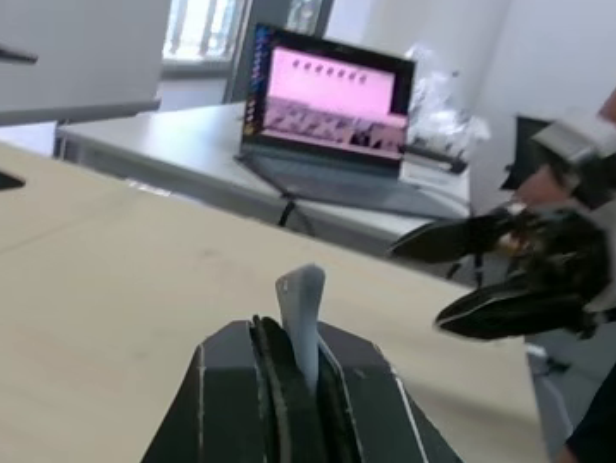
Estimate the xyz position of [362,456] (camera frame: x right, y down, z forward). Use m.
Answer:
(0.005, 0.021, 0.063)

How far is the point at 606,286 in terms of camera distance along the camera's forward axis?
0.383 meters

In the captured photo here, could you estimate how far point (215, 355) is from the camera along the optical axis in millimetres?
74

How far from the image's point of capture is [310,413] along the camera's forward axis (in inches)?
2.77

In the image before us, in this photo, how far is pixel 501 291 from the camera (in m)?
0.407

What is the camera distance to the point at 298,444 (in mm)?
66

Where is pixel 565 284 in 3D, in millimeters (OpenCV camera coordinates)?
(142, 31, 394)

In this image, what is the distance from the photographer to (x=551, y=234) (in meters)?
0.393

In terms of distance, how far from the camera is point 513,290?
0.405m

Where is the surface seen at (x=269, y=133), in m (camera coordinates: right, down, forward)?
(-0.076, -0.179, 1.284)

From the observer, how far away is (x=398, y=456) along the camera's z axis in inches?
2.52

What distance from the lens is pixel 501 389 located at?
17.43 inches
